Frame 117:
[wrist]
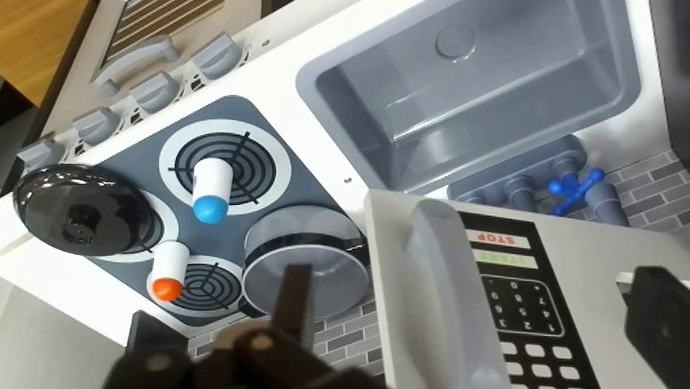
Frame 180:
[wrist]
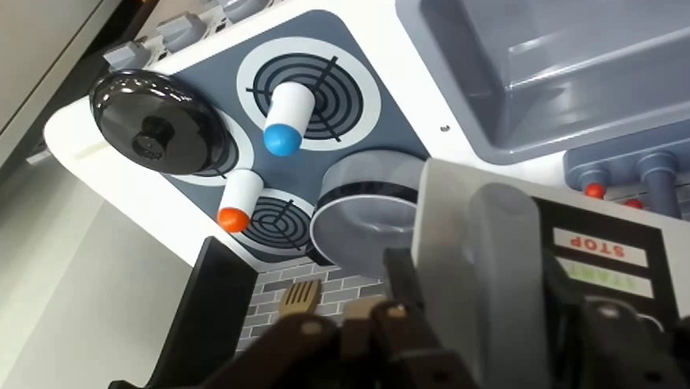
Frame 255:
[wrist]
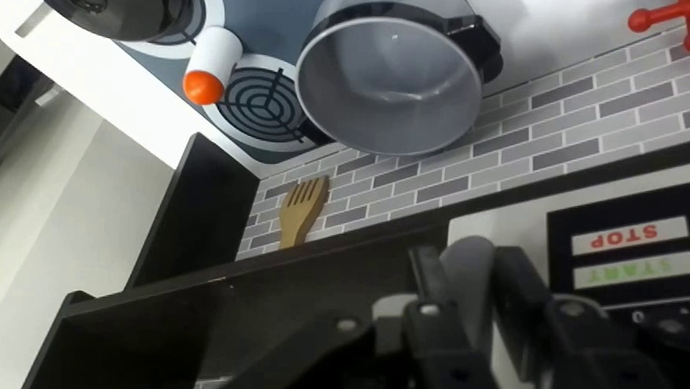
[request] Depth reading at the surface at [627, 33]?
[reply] 388 mm
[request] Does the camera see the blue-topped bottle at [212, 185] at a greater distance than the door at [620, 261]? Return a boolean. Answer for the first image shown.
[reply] true
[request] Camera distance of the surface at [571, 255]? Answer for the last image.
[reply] 190 mm
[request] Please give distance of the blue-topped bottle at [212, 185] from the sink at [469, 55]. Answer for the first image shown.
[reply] 265 mm
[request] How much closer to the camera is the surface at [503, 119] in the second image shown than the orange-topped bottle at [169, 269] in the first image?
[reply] 87 mm
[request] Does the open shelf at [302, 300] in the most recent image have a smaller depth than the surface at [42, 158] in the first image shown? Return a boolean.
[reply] true
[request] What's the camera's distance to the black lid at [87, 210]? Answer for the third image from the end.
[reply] 547 mm
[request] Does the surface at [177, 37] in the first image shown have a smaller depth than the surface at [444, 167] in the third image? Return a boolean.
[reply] false
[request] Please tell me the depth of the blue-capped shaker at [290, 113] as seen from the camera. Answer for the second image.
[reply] 455 mm
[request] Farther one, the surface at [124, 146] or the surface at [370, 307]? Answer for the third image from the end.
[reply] the surface at [370, 307]
